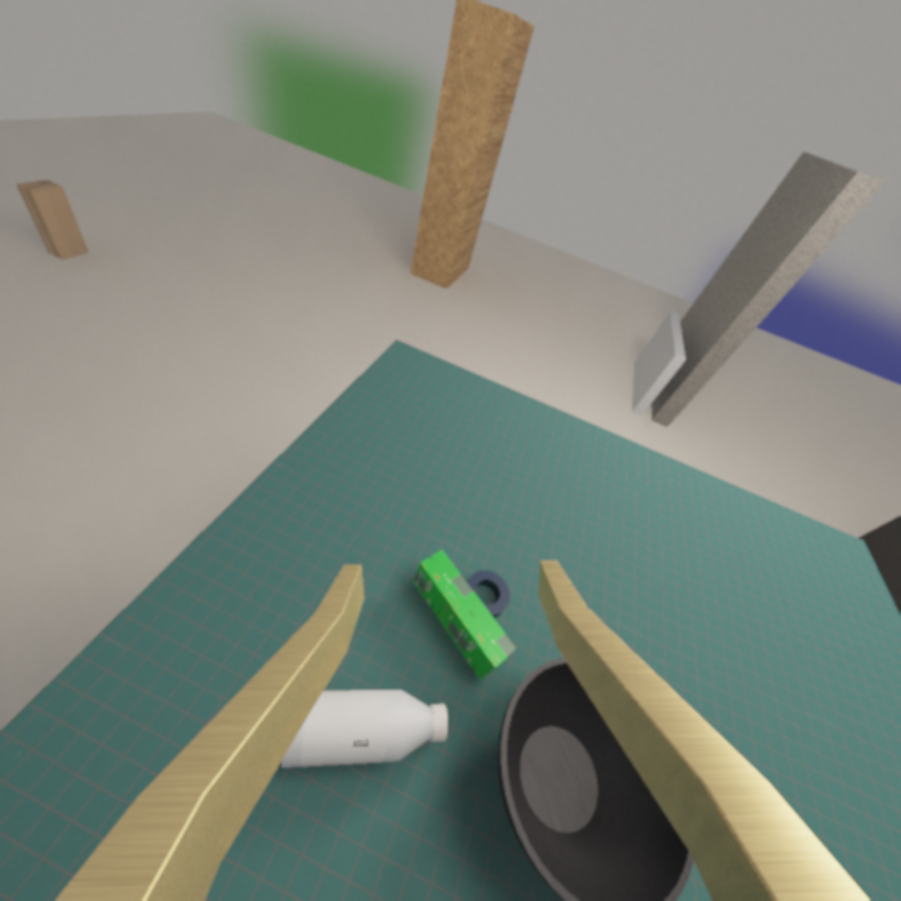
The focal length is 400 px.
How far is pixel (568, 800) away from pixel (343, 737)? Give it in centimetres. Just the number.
23.4
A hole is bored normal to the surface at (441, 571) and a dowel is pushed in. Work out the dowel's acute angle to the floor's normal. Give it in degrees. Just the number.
0
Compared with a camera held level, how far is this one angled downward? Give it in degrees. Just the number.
45
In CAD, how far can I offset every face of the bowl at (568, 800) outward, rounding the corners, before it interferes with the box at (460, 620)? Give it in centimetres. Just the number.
2.9
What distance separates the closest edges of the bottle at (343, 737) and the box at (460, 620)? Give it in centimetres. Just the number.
5.7
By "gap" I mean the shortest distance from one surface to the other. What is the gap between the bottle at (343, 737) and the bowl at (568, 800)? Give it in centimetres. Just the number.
4.8
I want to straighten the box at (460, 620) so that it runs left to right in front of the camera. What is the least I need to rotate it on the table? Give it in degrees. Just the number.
52
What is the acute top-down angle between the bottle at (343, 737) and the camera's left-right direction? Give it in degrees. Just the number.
4
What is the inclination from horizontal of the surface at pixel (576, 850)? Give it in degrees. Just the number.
50
